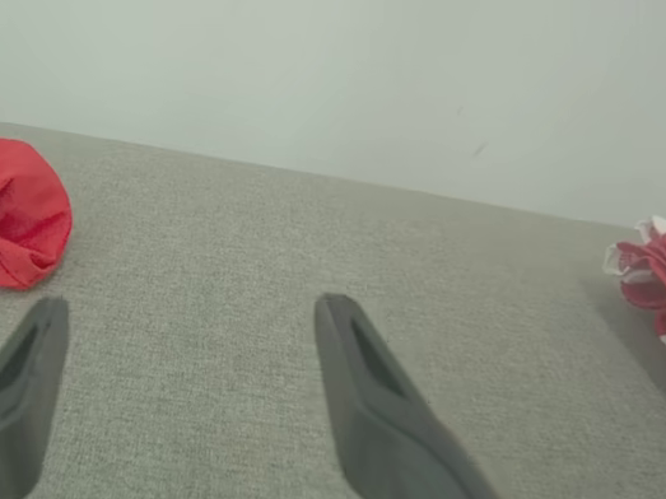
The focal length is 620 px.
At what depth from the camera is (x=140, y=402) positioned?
228 millimetres

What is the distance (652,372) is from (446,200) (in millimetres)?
199

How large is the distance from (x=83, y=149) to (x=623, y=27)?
0.517 meters

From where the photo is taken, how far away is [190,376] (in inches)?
9.67

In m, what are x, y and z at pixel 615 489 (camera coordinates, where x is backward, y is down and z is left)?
(-0.264, 0.095, -0.109)

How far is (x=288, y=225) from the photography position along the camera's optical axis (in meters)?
0.383

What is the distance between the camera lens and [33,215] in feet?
0.870

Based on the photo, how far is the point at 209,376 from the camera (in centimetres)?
24.9

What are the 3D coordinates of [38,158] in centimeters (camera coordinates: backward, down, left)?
(-28.4, -4.6, 14.2)

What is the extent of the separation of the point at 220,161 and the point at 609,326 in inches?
10.72

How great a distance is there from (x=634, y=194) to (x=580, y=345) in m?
0.456

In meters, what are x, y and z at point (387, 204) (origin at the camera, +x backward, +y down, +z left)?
(-0.462, -0.032, -0.036)

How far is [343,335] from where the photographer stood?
0.100m

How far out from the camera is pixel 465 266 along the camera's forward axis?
39.0 cm

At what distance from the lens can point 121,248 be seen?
311 mm

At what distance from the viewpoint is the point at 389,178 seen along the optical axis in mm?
696

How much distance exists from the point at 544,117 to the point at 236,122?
30.8 cm

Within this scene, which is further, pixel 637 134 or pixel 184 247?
pixel 637 134

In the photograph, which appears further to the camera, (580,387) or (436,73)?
(436,73)

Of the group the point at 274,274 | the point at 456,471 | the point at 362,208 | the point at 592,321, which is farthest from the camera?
the point at 362,208

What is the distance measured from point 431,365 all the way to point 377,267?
3.21 inches

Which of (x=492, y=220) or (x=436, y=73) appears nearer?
(x=492, y=220)

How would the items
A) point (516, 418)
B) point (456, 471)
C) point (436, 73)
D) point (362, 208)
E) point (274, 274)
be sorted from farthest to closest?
1. point (436, 73)
2. point (362, 208)
3. point (274, 274)
4. point (516, 418)
5. point (456, 471)
